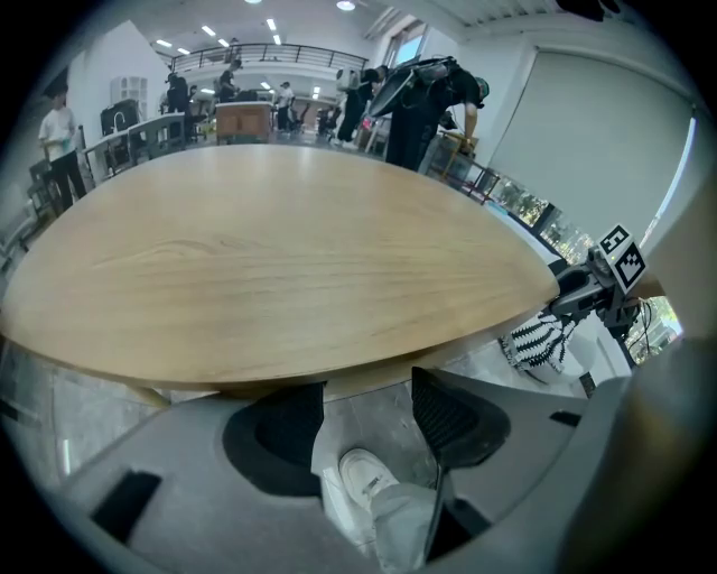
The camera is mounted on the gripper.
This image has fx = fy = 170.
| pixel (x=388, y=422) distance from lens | 0.387 m |
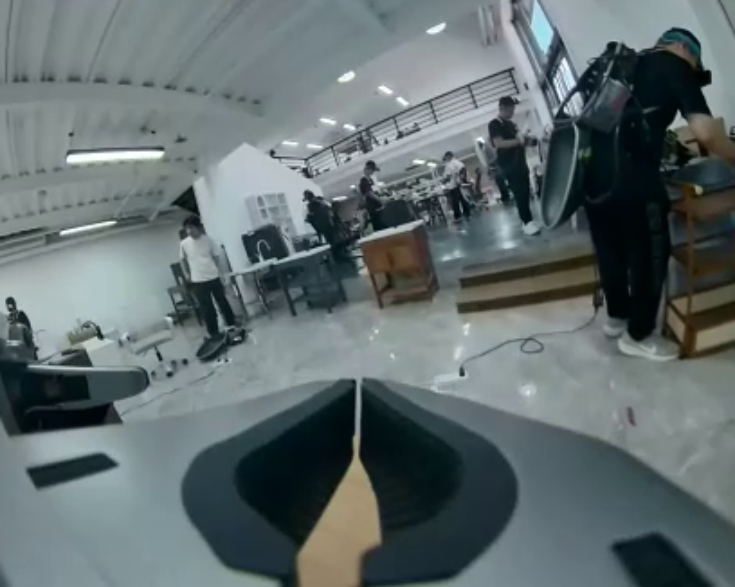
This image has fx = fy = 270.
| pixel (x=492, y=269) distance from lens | 2.322 m |
